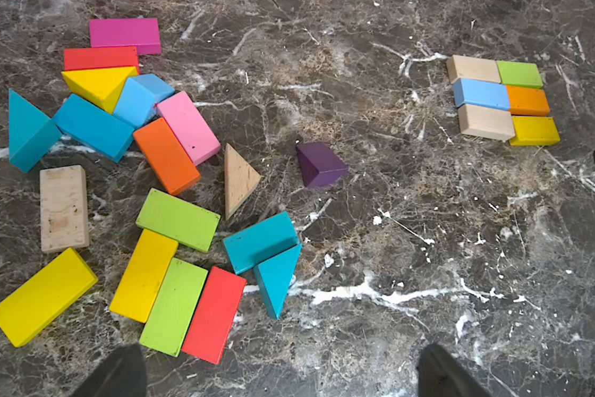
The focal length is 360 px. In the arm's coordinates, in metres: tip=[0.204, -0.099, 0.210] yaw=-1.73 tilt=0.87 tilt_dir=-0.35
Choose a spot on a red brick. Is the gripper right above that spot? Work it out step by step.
Red brick: pixel (215, 315)
Where the gripper would land: (222, 331)
Error right in the picture ≈ -0.006 m
Error up in the picture ≈ 0.010 m
Picture right, in the arm's axes = (cos(yaw), sin(yaw)) = (cos(-1.73), sin(-1.73)) = (-0.159, -0.987)
Picture up, in the arm's axes = (-sin(yaw), cos(yaw)) = (0.987, -0.159)
Move = error right * picture right + error up * picture up = -0.006 * (-0.159, -0.987) + 0.010 * (0.987, -0.159) = (0.011, 0.004) m
Target = tip + move = (0.204, -0.099) + (0.011, 0.004) = (0.215, -0.095) m
Distance to move = sqrt(0.011^2 + 0.004^2) = 0.012 m
Lined up (within 0.02 m)? 0.012 < 0.02, so yes
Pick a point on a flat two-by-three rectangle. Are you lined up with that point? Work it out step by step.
Flat two-by-three rectangle: pixel (501, 100)
Where the gripper would land: (222, 331)
Error right in the picture ≈ 0.307 m
Error up in the picture ≈ 0.226 m
Picture right, in the arm's axes = (cos(yaw), sin(yaw)) = (cos(-1.73), sin(-1.73)) = (-0.159, -0.987)
Picture up, in the arm's axes = (-sin(yaw), cos(yaw)) = (0.987, -0.159)
Move = error right * picture right + error up * picture up = 0.307 * (-0.159, -0.987) + 0.226 * (0.987, -0.159) = (0.174, -0.339) m
Target = tip + move = (0.204, -0.099) + (0.174, -0.339) = (0.378, -0.438) m
Distance to move = sqrt(0.174^2 + (-0.339)^2) = 0.381 m
Lined up (within 0.02 m)? 0.381 >= 0.02, so no
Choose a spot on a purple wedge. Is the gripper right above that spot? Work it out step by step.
Purple wedge: pixel (319, 165)
Where the gripper would land: (222, 331)
Error right in the picture ≈ 0.076 m
Error up in the picture ≈ 0.125 m
Picture right, in the arm's axes = (cos(yaw), sin(yaw)) = (cos(-1.73), sin(-1.73)) = (-0.159, -0.987)
Picture up, in the arm's axes = (-sin(yaw), cos(yaw)) = (0.987, -0.159)
Move = error right * picture right + error up * picture up = 0.076 * (-0.159, -0.987) + 0.125 * (0.987, -0.159) = (0.111, -0.095) m
Target = tip + move = (0.204, -0.099) + (0.111, -0.095) = (0.315, -0.194) m
Distance to move = sqrt(0.111^2 + (-0.095)^2) = 0.146 m
Lined up (within 0.02 m)? 0.146 >= 0.02, so no
